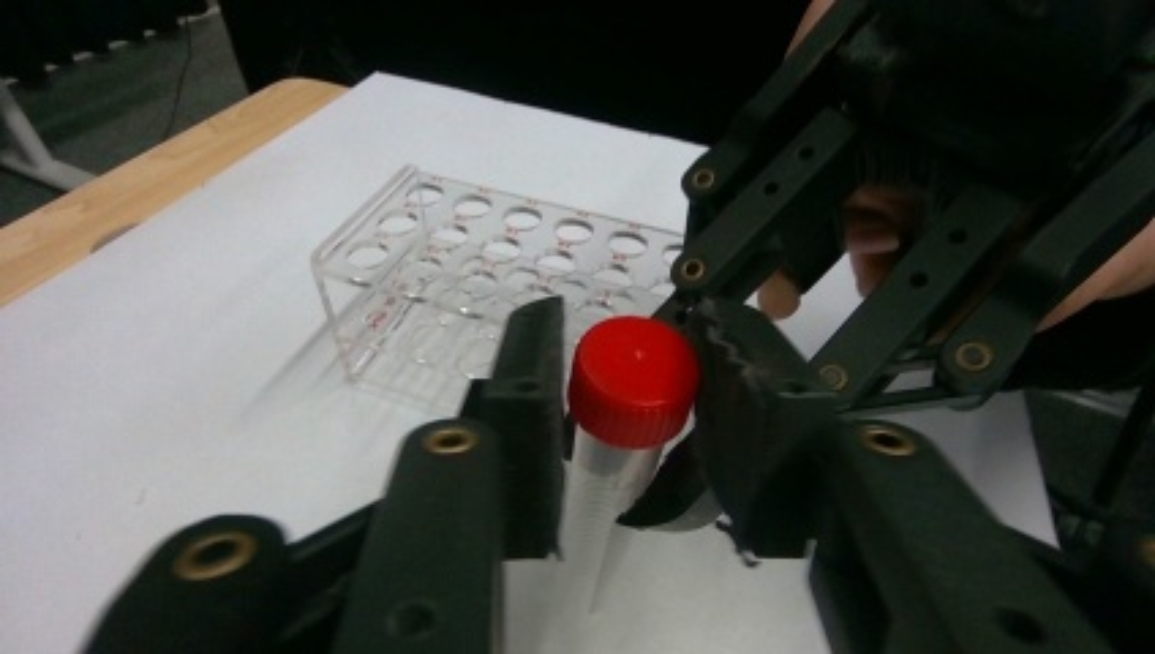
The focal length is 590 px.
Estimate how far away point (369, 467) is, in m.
0.249
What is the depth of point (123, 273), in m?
0.322
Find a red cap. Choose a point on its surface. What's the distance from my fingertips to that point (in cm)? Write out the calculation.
Where the fingertips would meet: pixel (627, 367), depth ~ 11.4 cm
Red cap: pixel (636, 361), depth ~ 9.6 cm
Forward = object depth - fingertip depth = 9.6 - 11.4 = -1.8 cm
Right of the fingertips ~ 0.0 cm
Down from the fingertips ~ -0.2 cm
Distance = sqrt(forward**2 + right**2 + down**2) = sqrt((-1.8)**2 + 0.0**2 + (-0.2)**2) = 1.8 cm
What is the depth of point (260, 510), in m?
0.232
